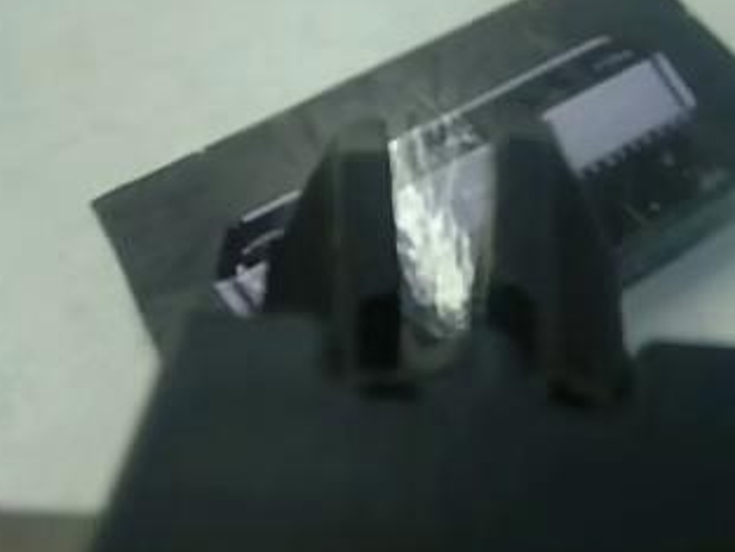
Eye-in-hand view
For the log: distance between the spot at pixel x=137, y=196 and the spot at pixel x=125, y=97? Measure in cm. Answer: Just about 4.6 cm.
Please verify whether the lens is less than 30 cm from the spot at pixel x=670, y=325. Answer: Yes
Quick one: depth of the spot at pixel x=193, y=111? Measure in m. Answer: Approximately 0.144 m.
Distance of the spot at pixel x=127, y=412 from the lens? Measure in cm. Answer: That's 12.4 cm.
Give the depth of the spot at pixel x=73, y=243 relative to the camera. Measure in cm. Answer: Close to 13.5 cm.
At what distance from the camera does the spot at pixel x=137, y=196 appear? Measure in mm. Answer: It's roughly 110 mm from the lens.
